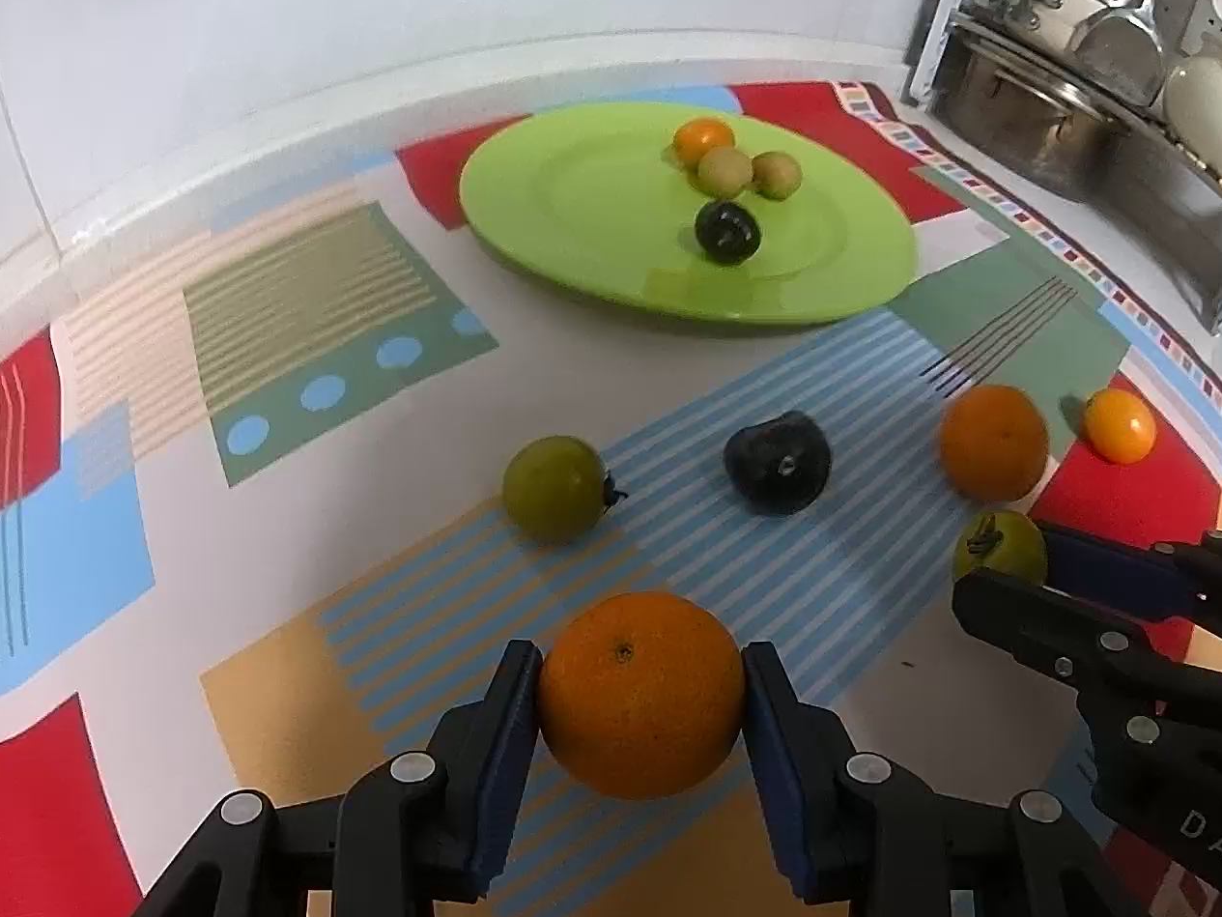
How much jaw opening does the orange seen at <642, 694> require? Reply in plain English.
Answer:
The physical width of the orange seen at <642, 694> comes out to 3.7 cm.
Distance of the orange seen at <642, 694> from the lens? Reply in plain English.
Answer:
Along the camera's viewing axis, the orange seen at <642, 694> is 9.4 cm out.
